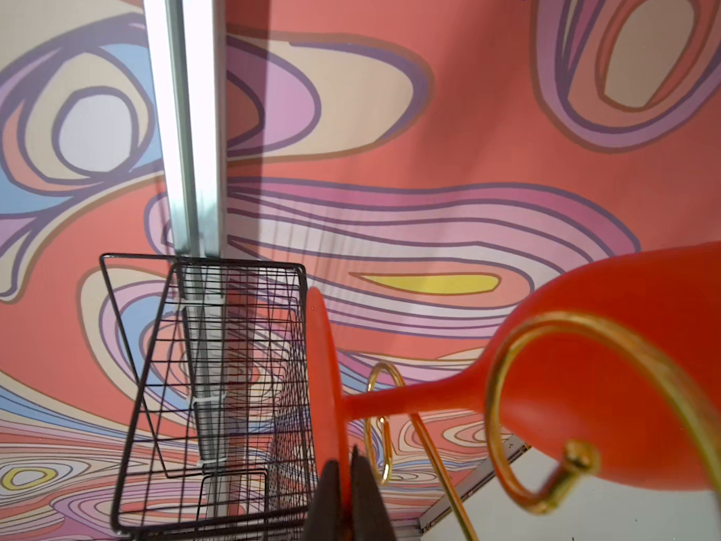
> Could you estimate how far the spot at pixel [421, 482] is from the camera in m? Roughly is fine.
0.70 m
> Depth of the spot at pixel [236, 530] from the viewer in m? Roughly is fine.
0.13 m
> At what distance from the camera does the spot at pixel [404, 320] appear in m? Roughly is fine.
0.38 m
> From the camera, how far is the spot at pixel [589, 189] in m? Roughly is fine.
0.30 m
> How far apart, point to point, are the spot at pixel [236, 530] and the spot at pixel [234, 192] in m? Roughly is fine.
0.20 m
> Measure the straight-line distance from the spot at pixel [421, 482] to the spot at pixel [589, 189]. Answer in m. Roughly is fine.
0.62 m
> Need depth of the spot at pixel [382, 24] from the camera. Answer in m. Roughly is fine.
0.20 m
